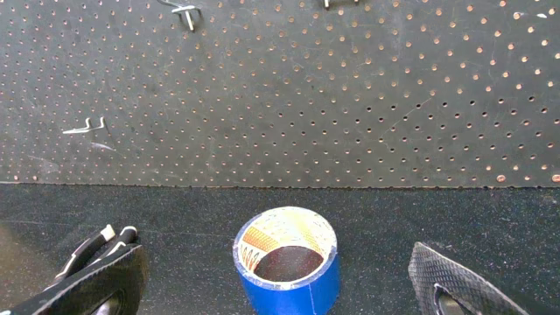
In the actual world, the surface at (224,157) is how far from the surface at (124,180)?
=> approximately 7.6 inches
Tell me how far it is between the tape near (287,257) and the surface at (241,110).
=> approximately 7.2 inches
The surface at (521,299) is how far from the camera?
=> approximately 2.4 inches
